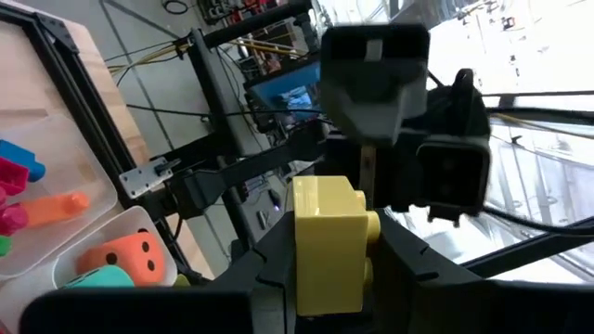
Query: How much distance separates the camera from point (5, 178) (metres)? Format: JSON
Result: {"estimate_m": 0.336}
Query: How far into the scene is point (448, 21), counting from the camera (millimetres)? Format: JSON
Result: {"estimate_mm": 3040}
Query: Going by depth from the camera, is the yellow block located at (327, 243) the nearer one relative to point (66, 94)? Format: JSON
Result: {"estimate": true}
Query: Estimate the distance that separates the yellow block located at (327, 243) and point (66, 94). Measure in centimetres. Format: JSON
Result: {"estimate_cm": 61.7}
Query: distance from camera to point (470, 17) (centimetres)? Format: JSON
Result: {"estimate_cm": 282.8}
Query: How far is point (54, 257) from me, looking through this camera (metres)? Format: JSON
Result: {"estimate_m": 0.326}
